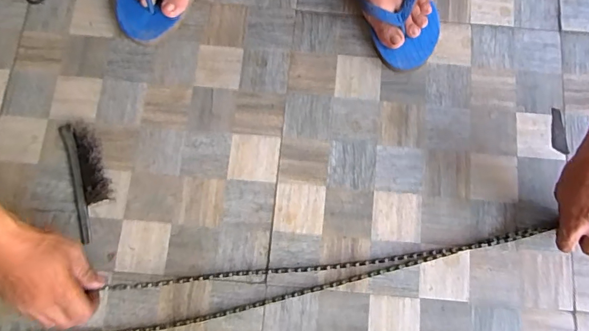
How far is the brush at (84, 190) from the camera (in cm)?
55.4
